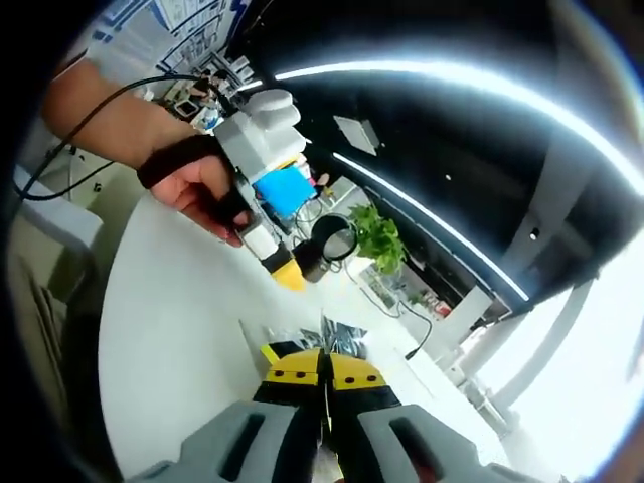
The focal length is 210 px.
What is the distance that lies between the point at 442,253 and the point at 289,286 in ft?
17.413

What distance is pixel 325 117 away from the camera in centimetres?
432.8

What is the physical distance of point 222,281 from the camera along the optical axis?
17.9 cm

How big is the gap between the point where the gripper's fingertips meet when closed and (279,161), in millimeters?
144

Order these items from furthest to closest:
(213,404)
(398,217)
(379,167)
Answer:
(398,217), (379,167), (213,404)

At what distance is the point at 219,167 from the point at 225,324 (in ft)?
0.409

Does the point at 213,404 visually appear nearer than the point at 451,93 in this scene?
Yes

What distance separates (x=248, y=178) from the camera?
0.153 metres

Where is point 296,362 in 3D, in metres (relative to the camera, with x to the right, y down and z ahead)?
(-0.018, 0.054, 0.089)

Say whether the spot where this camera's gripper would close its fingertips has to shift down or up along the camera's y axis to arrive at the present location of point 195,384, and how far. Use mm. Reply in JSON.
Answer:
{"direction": "down", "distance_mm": 19}

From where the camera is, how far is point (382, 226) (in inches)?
35.78

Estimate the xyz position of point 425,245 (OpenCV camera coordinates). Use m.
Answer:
(2.303, -0.076, 5.033)

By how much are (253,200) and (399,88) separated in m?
3.063

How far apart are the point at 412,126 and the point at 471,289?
13.603 ft

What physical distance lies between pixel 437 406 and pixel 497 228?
10.904 feet

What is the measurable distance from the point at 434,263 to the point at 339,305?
208.03 inches

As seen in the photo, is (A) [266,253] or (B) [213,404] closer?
(B) [213,404]

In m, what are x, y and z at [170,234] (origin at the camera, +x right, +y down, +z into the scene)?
(-0.149, -0.012, 0.153)

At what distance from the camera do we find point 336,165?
5.556 meters

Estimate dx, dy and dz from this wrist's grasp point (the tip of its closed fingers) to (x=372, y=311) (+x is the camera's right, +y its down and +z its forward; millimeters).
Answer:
(119, 157, 556)

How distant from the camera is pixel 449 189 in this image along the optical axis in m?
3.066

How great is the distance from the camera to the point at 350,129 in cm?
376.9

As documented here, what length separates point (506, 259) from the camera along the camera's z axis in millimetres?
2832

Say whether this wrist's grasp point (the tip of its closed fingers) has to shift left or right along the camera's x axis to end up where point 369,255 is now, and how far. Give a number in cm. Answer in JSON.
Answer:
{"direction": "right", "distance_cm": 14.5}

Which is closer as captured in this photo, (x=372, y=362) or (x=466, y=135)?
(x=372, y=362)

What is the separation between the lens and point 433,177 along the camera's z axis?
3215mm

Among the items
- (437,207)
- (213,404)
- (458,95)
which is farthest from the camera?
(437,207)
